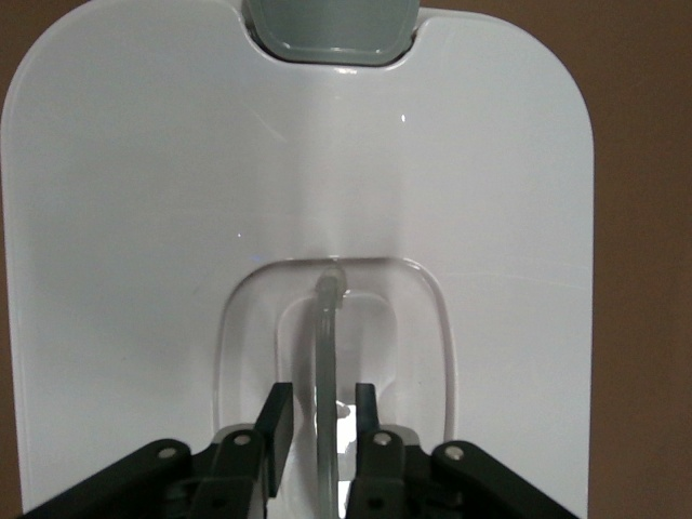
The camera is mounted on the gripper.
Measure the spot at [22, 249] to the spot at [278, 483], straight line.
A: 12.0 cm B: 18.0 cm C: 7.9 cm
A
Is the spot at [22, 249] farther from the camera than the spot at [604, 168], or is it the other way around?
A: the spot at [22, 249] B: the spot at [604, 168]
B
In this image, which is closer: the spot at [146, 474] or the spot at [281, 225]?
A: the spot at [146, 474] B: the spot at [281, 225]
A
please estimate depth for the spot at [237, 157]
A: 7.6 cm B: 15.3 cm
B
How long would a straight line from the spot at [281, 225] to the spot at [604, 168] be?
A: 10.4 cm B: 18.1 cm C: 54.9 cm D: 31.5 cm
D
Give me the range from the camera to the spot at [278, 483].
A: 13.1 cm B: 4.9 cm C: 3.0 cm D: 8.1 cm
A
